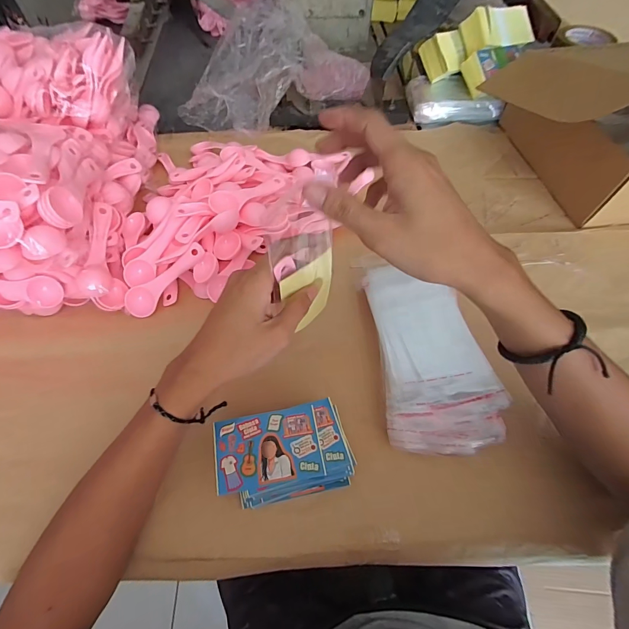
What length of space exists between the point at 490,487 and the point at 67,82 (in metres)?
0.657

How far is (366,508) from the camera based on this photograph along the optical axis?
0.316m

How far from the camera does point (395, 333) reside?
37.9cm

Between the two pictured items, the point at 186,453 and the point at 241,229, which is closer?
the point at 186,453

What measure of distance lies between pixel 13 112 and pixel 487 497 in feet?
2.227

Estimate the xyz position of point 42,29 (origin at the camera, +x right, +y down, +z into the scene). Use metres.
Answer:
(-0.361, -0.376, 0.443)

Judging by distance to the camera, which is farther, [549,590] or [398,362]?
[549,590]

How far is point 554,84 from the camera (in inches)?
19.06

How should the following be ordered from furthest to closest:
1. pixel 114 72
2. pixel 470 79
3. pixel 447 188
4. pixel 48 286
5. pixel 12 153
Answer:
pixel 470 79 > pixel 114 72 > pixel 48 286 > pixel 12 153 > pixel 447 188

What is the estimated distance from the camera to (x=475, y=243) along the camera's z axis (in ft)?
0.745

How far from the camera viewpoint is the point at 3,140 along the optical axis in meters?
0.330

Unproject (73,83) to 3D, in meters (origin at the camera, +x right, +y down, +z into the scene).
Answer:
(-0.302, -0.289, 0.421)

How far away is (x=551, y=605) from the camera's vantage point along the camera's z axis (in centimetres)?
82.0

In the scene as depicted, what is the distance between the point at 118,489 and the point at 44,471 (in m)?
0.137

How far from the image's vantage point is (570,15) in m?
1.231

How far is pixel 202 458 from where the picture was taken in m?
0.335

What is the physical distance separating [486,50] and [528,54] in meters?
0.062

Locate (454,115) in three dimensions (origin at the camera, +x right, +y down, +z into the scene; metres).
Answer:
(0.230, -0.330, 0.596)

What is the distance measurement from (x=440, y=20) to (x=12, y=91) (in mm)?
637

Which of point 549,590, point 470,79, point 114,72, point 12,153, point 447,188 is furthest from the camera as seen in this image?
point 549,590

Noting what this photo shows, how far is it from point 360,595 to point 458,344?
466 millimetres

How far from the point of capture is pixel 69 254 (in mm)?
325

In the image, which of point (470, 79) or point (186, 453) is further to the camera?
point (470, 79)
